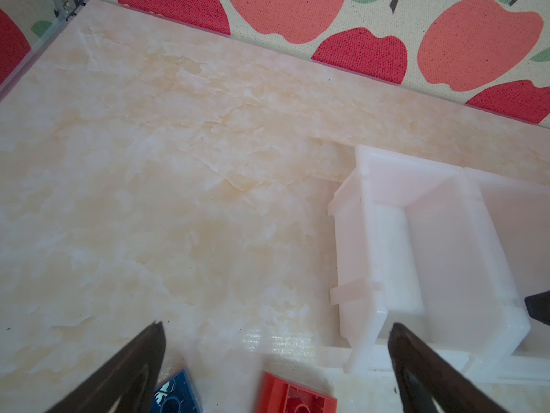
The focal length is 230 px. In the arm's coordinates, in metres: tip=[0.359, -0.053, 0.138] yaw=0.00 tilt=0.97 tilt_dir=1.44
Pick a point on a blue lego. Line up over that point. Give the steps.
Blue lego: at (174, 399)
Spot straight below the gripper: (246, 336)
Offset right in the picture ≈ -0.050 m
Offset up in the picture ≈ -0.036 m
Picture right, in the arm's axes = (cos(yaw), sin(yaw)) = (cos(0.00), sin(0.00)) = (1.000, 0.000)
Picture up, in the arm's axes = (-sin(yaw), cos(yaw)) = (0.000, 1.000)
Move = offset right × picture right + offset up × picture up = -0.050 × (1.000, 0.000) + (-0.036) × (0.000, 1.000) = (-0.050, -0.036) m
Goal = tip + move = (0.359, -0.053) + (-0.050, -0.036) = (0.309, -0.089) m
Distance to move = √((-0.050)² + (-0.036)²) = 0.062 m
Lined up to begin with (within 0.02 m)? 0.062 ≥ 0.02, so no
